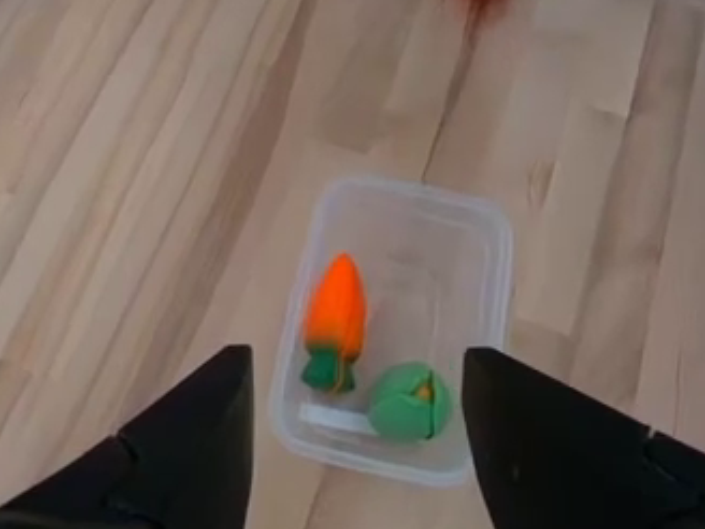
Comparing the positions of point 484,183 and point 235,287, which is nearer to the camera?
point 235,287

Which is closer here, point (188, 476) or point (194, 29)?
point (188, 476)

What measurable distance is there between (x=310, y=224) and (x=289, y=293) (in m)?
0.054

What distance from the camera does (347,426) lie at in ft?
1.520

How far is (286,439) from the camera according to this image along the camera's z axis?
383 mm

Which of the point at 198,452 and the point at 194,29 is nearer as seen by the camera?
the point at 198,452

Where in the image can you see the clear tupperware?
(398, 327)

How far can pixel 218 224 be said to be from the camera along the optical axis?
0.501 m

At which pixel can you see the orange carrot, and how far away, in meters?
[336,319], 0.444 meters

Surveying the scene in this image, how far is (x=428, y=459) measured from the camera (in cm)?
39.2

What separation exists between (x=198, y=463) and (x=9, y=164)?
0.501 m

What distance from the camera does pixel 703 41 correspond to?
0.601 metres

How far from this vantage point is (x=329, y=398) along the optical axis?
0.468 metres

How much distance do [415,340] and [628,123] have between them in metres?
0.251

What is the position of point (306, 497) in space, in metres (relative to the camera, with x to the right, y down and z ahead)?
(-0.031, 0.150, 0.448)

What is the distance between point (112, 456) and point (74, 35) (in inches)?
21.71

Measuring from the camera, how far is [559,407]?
0.083m

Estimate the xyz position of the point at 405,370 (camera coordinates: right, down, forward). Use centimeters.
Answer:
(2.9, 6.1, 40.4)

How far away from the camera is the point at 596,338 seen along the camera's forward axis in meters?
0.505
